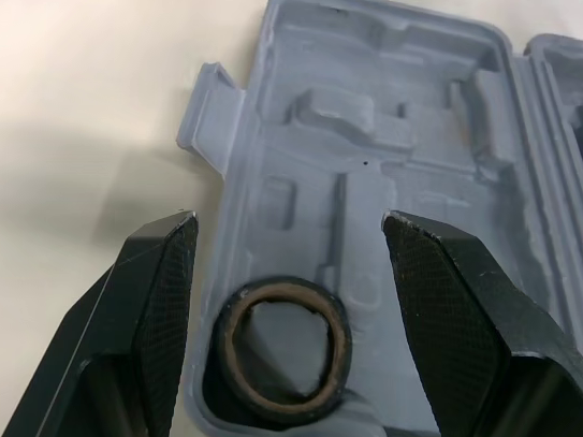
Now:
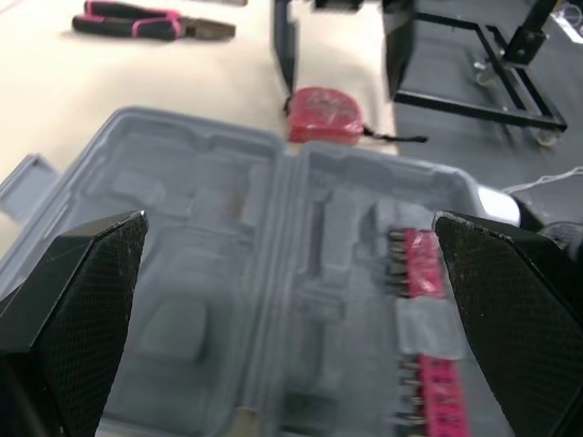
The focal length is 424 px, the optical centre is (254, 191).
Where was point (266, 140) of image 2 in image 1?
[478, 32]
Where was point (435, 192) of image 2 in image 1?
out of view
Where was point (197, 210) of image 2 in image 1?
[424, 139]
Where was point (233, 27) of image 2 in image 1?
out of view
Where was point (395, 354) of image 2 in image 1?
out of view
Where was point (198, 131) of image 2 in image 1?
[391, 21]
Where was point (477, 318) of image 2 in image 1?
on the gripper
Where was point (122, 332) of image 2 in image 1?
on the gripper
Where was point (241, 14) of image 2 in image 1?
out of view
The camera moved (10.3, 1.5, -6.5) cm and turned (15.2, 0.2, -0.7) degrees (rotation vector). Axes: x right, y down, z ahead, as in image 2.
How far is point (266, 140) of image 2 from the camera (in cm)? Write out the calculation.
In image 1: (478, 32)
Lens distortion: small
Corrected for the turn = (478, 32) rotated by (-15.2, -0.2, 0.7) degrees = (464, 154)
Parallax in x = 464 - 266 = 198 px
Pixels from centre = 464 - 254 = 210 px
Depth = (focal length * move right - pixels from centre * move ahead) / parallax = (424 * 10.3 - 210 * (-6.5)) / 198 = (4367.2 - (-1365)) / 198 = 5732.2 / 198 = 29.0 cm
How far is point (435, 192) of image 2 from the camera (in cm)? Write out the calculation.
In image 1: out of view, so can't triangulate
Depth: about 27.7 cm
